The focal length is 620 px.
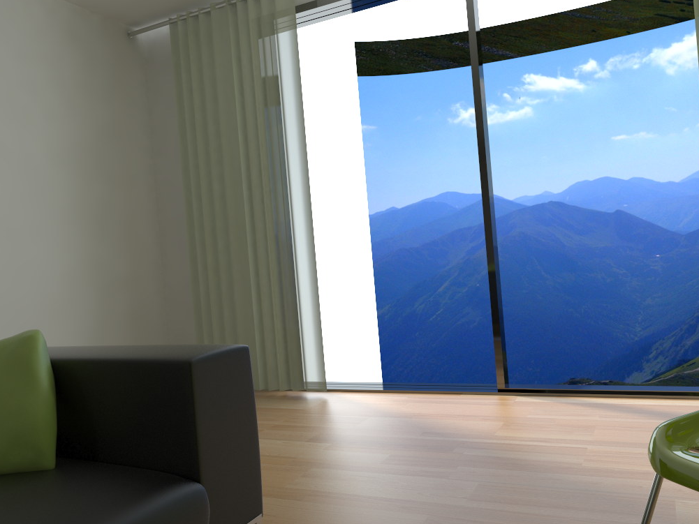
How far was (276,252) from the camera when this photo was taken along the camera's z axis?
3988 millimetres

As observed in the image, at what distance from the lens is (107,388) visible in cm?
160

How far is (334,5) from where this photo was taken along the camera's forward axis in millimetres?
3889

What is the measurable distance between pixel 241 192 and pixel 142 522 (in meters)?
2.96

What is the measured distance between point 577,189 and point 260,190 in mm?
6439

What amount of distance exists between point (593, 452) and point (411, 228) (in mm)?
7413

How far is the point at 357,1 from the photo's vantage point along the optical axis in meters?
3.86

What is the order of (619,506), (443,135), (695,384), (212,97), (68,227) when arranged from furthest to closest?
(443,135)
(695,384)
(212,97)
(68,227)
(619,506)

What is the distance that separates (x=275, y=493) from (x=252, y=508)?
0.63m

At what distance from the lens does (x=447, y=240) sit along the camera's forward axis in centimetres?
968

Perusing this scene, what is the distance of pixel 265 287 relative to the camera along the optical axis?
401 centimetres

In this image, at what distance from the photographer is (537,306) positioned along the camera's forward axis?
935 cm

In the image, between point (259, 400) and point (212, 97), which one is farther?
point (212, 97)

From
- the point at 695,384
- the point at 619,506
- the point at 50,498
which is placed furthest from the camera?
the point at 695,384

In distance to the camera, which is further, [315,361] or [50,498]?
[315,361]

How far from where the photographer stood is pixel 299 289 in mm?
3874

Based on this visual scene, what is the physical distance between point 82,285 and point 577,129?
7497 millimetres

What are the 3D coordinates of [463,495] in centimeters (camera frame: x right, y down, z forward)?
(38, 79, 209)

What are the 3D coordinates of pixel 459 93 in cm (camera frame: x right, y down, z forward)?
(171, -262, 961)

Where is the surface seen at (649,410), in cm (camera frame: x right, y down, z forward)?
(142, 70, 292)

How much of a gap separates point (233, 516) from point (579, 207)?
849 centimetres

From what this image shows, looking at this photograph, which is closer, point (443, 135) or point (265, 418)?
point (265, 418)

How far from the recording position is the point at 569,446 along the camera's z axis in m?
2.50
